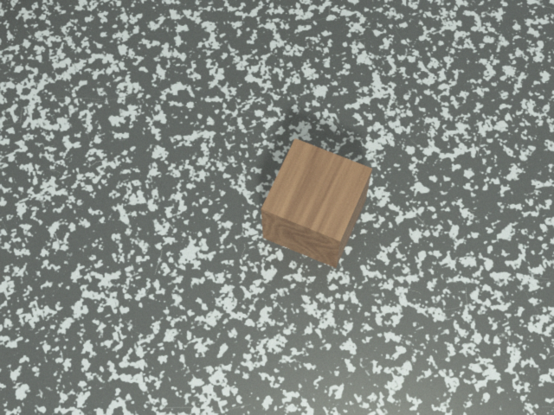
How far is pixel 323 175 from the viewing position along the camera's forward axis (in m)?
0.521

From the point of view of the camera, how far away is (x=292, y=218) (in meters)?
0.512

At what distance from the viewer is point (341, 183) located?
20.43 inches

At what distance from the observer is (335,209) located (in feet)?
1.684

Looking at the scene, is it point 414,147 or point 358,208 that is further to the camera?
point 414,147

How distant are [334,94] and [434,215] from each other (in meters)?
0.098

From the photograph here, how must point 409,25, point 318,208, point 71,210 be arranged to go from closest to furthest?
1. point 318,208
2. point 71,210
3. point 409,25

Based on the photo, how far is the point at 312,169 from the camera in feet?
1.714

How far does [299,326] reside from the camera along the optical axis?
1.762 ft

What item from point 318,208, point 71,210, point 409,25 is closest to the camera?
point 318,208

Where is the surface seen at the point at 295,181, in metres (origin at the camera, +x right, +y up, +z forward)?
(0.010, 0.014, 0.520)

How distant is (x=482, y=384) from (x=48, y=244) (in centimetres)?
25.7

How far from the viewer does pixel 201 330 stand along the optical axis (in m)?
0.537

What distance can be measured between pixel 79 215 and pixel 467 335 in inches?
9.15

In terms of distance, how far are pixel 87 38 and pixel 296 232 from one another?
19.6cm

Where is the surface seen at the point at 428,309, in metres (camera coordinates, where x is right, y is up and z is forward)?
(0.085, -0.057, 0.540)

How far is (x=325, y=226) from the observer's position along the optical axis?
51.0 cm

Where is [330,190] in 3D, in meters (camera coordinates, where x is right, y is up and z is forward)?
(0.029, 0.009, 0.518)

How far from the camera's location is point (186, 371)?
1.733 feet

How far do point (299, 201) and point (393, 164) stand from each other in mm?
84

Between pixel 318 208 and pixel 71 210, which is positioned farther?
pixel 71 210

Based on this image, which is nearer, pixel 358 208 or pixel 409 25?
pixel 358 208

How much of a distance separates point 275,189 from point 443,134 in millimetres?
123
